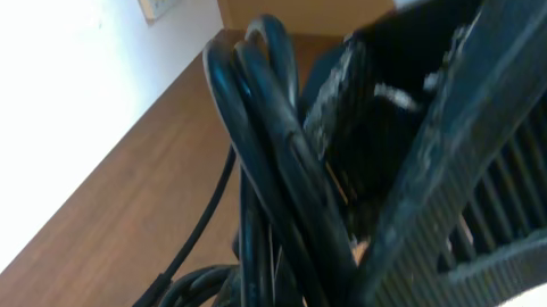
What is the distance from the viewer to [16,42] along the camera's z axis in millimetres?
465

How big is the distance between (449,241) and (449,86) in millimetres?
27

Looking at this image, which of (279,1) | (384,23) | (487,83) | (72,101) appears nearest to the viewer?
(487,83)

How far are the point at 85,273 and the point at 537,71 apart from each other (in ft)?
1.74

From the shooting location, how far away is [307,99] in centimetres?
11.3

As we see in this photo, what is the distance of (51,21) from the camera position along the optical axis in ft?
1.65

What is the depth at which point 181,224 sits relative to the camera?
0.51 metres

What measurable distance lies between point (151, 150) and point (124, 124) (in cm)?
8.4

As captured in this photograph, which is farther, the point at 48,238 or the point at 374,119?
the point at 48,238

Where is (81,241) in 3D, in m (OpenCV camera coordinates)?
(-0.271, 0.124, 0.512)

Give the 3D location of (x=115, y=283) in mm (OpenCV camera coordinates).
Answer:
(-200, 164, 459)

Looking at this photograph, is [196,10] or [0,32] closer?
[0,32]

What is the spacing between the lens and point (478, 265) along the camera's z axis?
6.6 centimetres

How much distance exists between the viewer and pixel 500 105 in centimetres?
6.2

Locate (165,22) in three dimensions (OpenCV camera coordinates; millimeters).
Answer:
(-210, -255, 714)

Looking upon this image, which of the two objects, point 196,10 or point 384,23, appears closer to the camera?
point 384,23

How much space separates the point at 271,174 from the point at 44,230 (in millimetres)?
586

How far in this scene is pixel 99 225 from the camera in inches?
20.76

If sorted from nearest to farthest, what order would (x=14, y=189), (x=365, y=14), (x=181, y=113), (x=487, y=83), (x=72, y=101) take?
(x=487, y=83), (x=14, y=189), (x=72, y=101), (x=181, y=113), (x=365, y=14)

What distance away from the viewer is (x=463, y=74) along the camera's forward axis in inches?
2.53

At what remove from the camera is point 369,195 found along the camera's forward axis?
0.12m

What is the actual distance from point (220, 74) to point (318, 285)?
0.04 metres
